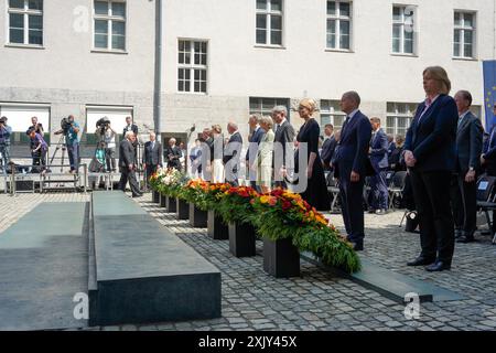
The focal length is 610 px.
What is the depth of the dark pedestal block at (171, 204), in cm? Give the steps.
Edges: (170, 196), (170, 212)
Real span ≈ 35.6 cm
Apparent span = 212 - 196 = 16 px
Distance from the camera = focal length × real span / apparent span = 610 × 35.6 / 16 = 1357.2 cm
